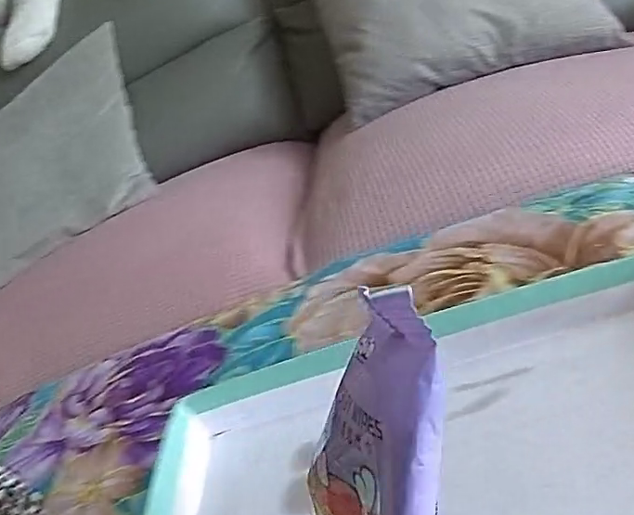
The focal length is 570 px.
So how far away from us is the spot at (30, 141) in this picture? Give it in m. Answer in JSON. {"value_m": 0.924}
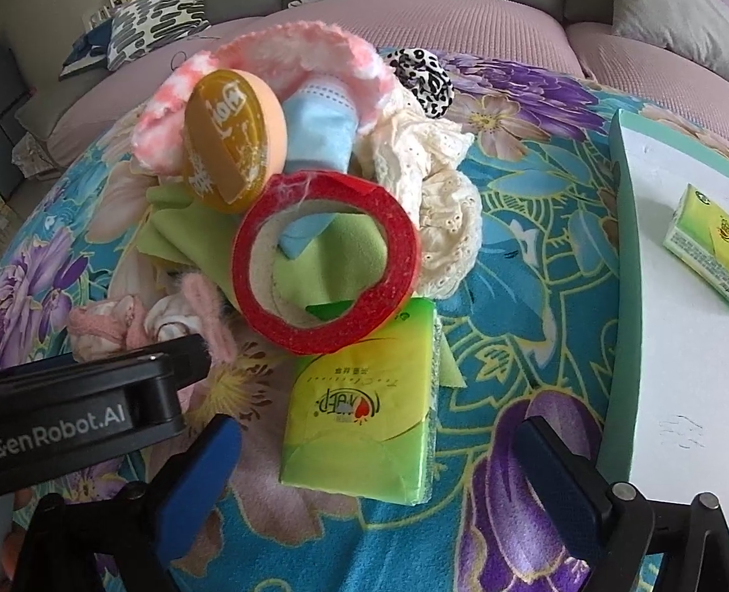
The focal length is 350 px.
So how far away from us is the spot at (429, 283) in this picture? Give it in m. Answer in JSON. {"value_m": 0.135}
